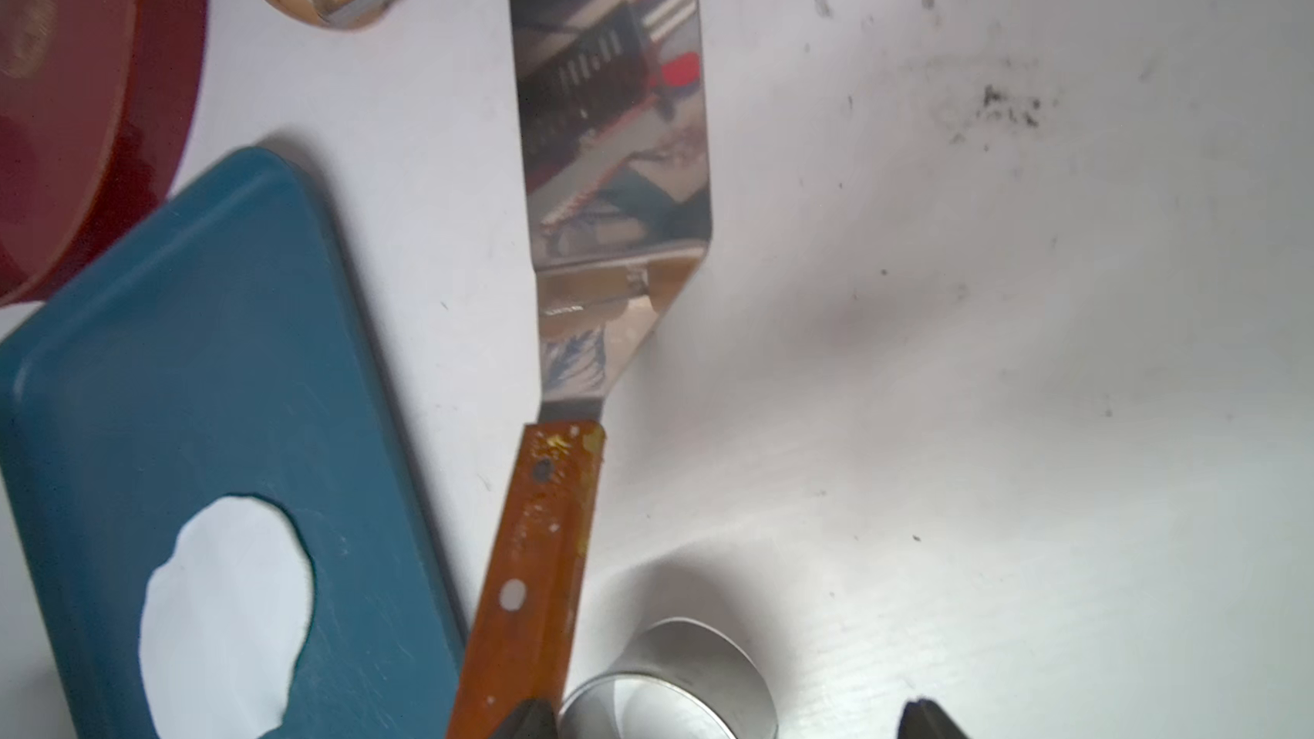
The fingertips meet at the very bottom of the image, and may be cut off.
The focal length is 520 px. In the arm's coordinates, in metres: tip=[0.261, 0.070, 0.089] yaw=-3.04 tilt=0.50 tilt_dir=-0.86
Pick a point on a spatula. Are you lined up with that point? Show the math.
Spatula: at (616, 173)
Spot straight below the gripper: (802, 580)
Gap right in the picture ≈ -0.066 m
Gap up in the picture ≈ 0.128 m
Picture right, in the arm's axes = (cos(yaw), sin(yaw)) = (cos(-3.04), sin(-3.04)) = (-0.995, -0.101)
Picture up, in the arm's axes = (-sin(yaw), cos(yaw)) = (0.101, -0.995)
Move = gap right * picture right + gap up * picture up = -0.066 * (-0.995, -0.101) + 0.128 * (0.101, -0.995) = (0.079, -0.121) m
Target = tip + move = (0.261, 0.070) + (0.079, -0.121) = (0.340, -0.051) m
Length of the move = sqrt(0.079^2 + (-0.121)^2) = 0.145 m
Lined up (within 0.02 m)? 0.145 >= 0.02, so no
